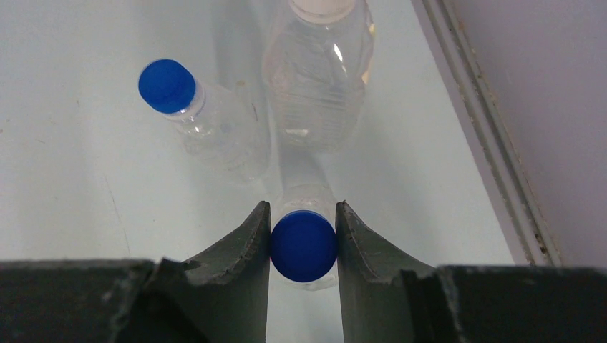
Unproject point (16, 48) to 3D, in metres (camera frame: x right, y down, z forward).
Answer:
(-0.409, -0.175, 0.432)

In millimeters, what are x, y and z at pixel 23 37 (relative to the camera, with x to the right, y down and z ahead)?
(-404, -192, 436)

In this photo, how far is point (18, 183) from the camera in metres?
0.387

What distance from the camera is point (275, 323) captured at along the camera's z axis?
342 millimetres

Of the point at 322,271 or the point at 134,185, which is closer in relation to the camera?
the point at 322,271

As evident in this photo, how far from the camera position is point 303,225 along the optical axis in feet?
0.409

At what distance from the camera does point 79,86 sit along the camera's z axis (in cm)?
41.5

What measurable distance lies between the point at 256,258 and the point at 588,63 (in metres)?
0.361

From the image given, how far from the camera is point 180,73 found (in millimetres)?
175

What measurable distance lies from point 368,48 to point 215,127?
0.120m

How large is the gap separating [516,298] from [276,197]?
0.346 m

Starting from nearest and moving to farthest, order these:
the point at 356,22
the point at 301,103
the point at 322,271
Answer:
1. the point at 322,271
2. the point at 356,22
3. the point at 301,103

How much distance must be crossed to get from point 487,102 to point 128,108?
481 mm

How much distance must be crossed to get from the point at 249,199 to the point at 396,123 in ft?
0.674

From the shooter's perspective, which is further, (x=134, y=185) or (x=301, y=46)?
(x=134, y=185)

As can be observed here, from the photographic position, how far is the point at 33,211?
37.8 centimetres

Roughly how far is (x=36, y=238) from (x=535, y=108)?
0.616 metres

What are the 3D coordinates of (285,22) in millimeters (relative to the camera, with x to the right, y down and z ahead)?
(-12, -92, 188)

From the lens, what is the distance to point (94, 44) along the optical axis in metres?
0.429

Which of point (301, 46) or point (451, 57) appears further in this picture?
point (451, 57)

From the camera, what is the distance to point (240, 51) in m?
0.418

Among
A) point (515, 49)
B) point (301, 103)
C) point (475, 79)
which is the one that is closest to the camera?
point (301, 103)

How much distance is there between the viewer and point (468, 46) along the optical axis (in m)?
0.430

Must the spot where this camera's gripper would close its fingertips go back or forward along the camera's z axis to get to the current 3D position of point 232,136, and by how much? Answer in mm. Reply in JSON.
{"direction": "forward", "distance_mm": 91}

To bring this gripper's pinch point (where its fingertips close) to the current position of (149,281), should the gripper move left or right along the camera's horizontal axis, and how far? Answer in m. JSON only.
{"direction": "left", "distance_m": 0.020}

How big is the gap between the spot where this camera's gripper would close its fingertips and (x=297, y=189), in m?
0.225

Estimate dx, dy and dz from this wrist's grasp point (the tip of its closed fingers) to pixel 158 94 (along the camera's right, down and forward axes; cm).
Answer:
(-8.3, -6.2, 2.4)
